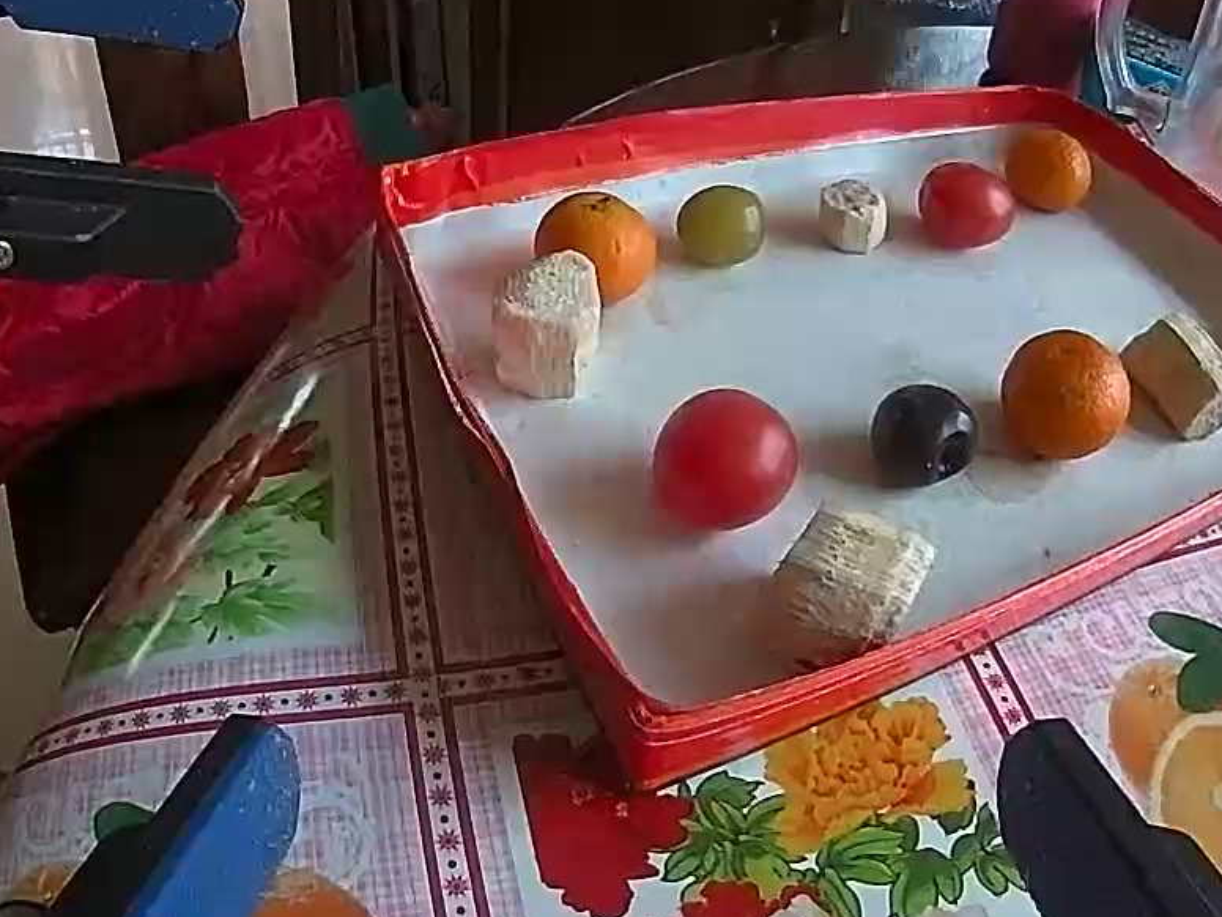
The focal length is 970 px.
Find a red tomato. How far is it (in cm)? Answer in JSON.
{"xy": [726, 459], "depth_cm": 21.0}
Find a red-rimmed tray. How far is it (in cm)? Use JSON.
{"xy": [657, 608], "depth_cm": 21.0}
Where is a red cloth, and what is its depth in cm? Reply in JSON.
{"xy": [0, 366], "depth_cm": 51.0}
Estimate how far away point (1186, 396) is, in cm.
25.7
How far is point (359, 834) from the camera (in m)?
0.168
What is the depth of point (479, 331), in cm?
26.9
